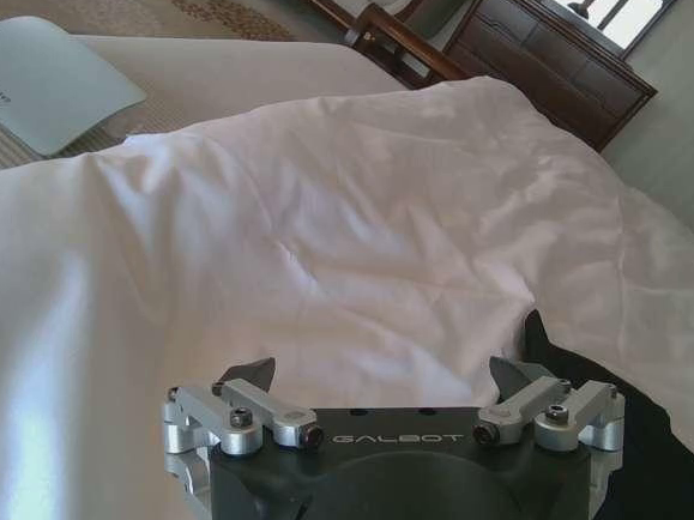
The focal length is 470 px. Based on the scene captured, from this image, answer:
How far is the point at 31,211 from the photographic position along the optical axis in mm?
233

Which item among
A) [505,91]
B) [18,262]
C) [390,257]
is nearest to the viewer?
[18,262]

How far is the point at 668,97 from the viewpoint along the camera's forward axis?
109.53 inches

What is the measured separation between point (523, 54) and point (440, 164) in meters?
2.429

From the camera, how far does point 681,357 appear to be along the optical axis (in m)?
0.595

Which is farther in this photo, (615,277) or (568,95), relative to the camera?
(568,95)

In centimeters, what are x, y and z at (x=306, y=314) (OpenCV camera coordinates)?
(-2.9, 3.9, 33.7)

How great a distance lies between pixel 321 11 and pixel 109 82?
2835 millimetres

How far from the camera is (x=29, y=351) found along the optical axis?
7.62 inches

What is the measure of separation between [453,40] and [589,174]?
80.73 inches

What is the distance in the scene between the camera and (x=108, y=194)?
270mm

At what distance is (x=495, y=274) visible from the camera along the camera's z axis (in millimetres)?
490

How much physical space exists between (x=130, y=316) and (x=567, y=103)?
290.9cm

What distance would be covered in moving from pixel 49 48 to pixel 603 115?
8.969 ft

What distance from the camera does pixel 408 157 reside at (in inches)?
22.81

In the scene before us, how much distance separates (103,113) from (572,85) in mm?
2675

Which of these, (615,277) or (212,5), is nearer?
(615,277)

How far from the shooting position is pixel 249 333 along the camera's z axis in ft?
0.986

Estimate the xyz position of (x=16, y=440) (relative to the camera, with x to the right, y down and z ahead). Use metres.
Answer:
(-0.120, 0.065, 0.173)

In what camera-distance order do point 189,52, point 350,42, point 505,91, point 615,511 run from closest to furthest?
1. point 615,511
2. point 189,52
3. point 505,91
4. point 350,42

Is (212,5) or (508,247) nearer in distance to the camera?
(508,247)

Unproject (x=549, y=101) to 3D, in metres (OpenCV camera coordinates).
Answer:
(1.163, -0.913, 2.674)

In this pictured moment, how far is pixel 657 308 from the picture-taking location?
67.9 centimetres
